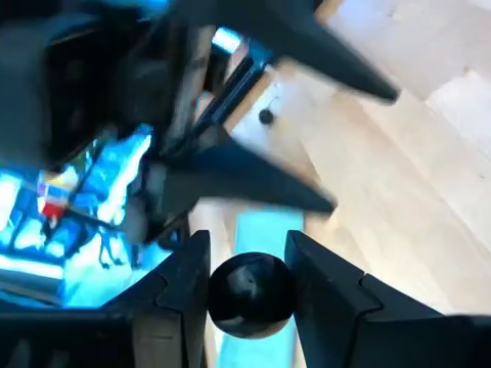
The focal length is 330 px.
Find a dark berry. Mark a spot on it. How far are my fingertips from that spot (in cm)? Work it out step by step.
Where the fingertips would meet: at (249, 245), depth ≈ 11.0 cm
Dark berry: at (249, 294), depth ≈ 8.9 cm
Ahead = object depth − fingertip depth = 8.9 − 11.0 = -2.1 cm
Right of the fingertips ≈ -0.2 cm
Down from the fingertips ≈ 1.0 cm
Distance = √(ahead² + right² + down²) = √((-2.1)² + (-0.2)² + 1.0²) = 2.3 cm
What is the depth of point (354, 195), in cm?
38.4
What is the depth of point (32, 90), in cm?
10.2
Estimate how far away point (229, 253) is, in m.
0.539
